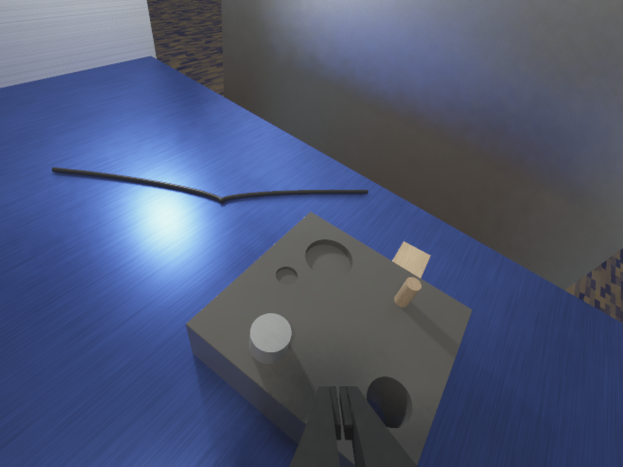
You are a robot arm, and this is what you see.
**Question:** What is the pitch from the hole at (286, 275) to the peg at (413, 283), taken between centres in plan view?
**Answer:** Around 4.5 in.

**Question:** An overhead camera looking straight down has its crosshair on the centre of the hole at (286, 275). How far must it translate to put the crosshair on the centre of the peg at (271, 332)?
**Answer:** Around 2.8 in.

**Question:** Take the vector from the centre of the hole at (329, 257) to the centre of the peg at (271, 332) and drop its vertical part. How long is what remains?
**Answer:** Around 4.4 in.

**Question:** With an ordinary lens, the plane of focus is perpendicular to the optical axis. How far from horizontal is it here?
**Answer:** Around 43 degrees.

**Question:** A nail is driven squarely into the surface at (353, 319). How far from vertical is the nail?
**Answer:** Around 0 degrees.

